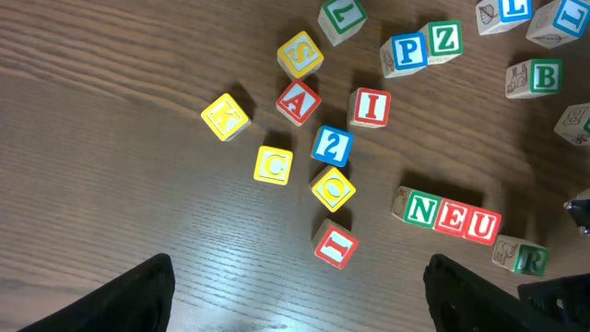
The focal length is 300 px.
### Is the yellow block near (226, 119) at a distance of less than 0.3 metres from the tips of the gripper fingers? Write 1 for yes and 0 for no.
1

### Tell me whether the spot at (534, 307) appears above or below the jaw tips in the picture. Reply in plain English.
The spot at (534, 307) appears below the jaw tips in the picture.

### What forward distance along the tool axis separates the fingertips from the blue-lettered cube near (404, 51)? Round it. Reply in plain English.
Projected onto the approach axis, the distance from the fingertips to the blue-lettered cube near (404, 51) comes to 21 centimetres.

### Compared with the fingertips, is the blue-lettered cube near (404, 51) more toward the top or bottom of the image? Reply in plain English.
The blue-lettered cube near (404, 51) is nearer the top of the image than the fingertips.

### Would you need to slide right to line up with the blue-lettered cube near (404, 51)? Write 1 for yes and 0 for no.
1

